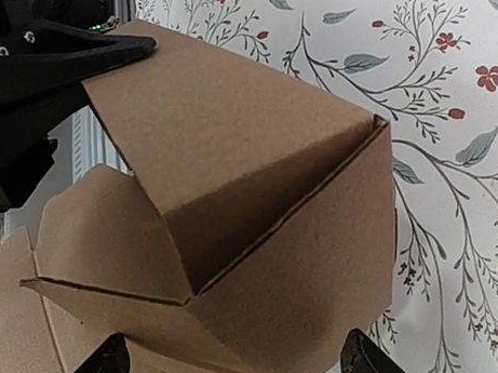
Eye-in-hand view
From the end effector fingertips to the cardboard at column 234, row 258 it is 43 mm.
